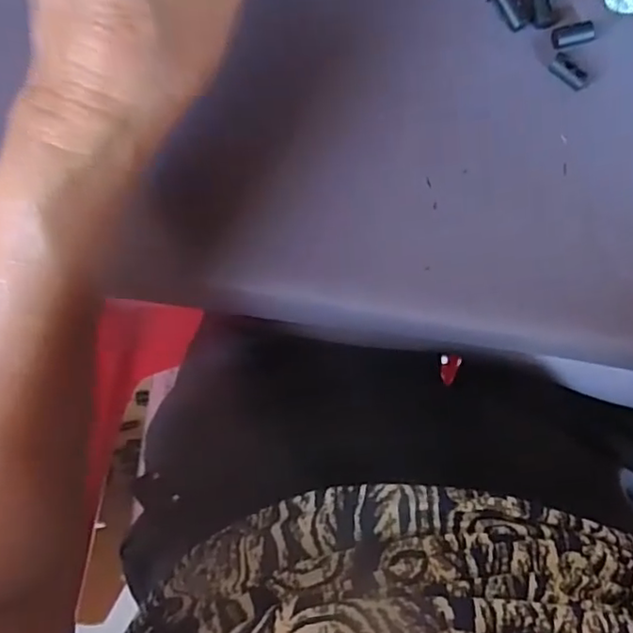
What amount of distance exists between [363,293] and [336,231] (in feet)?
0.10

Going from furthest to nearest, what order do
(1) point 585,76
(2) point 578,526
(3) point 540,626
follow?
(1) point 585,76 > (2) point 578,526 > (3) point 540,626

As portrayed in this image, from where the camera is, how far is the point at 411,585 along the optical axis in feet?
0.76

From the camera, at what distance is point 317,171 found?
0.965 ft

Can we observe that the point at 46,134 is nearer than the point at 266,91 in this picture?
Yes

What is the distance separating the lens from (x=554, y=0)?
0.29 metres

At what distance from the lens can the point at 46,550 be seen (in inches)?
10.83

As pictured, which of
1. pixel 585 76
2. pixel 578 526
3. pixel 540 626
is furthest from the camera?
pixel 585 76

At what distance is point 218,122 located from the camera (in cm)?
29.0

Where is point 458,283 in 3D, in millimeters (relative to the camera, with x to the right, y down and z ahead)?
(69, -15, 289)

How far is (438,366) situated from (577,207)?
0.485 feet

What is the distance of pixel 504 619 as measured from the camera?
0.681ft

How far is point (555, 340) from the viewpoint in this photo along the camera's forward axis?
0.29 meters

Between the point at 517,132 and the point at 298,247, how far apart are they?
117 mm

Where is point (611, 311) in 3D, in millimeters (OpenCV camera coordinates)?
(145, -2, 283)

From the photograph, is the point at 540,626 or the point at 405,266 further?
the point at 405,266

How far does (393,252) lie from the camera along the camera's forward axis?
29.1 cm

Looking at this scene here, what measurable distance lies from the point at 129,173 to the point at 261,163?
75mm

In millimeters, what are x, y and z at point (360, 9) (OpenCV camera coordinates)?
(24, -142, 304)

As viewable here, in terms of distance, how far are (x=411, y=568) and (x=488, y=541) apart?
3.6 centimetres

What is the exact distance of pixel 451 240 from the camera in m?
0.29

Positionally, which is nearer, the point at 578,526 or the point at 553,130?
the point at 578,526

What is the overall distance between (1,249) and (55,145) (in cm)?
4.2
